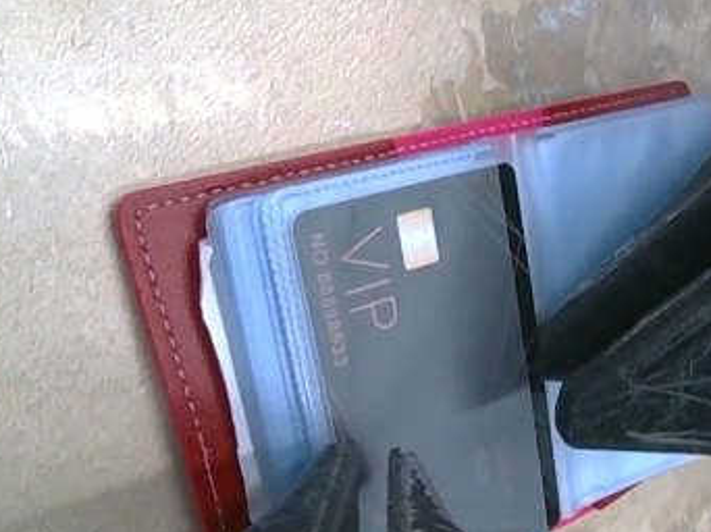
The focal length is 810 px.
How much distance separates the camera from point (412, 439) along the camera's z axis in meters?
0.158

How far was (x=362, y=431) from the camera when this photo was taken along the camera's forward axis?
151mm

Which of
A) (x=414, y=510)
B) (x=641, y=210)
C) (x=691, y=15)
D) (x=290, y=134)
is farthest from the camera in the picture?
(x=691, y=15)

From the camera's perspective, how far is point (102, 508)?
138 millimetres

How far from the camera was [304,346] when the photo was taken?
0.473 feet

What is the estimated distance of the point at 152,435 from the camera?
143 millimetres

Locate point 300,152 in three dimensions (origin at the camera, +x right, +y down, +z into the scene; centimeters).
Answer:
(-1.0, -2.1, 15.9)

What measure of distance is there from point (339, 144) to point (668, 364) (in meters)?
0.076

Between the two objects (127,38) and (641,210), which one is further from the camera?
(641,210)

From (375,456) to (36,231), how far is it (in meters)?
0.071

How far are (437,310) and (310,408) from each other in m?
0.033

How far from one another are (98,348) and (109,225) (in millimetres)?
20

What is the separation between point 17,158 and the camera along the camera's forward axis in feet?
0.427

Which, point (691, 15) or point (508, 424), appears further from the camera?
point (691, 15)

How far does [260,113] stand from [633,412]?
89mm

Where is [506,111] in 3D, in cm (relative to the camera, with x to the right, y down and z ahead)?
(3.5, -3.6, 18.9)

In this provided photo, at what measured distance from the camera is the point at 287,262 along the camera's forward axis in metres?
0.141

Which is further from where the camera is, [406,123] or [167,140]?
[406,123]

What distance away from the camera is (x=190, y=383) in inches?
5.62

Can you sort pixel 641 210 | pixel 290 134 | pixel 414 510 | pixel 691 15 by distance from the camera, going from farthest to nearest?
pixel 691 15 → pixel 641 210 → pixel 290 134 → pixel 414 510

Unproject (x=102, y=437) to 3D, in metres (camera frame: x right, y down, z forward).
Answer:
(-0.043, 0.029, 0.138)

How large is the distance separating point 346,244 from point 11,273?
5.5 cm

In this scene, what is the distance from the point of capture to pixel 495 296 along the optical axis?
169 mm
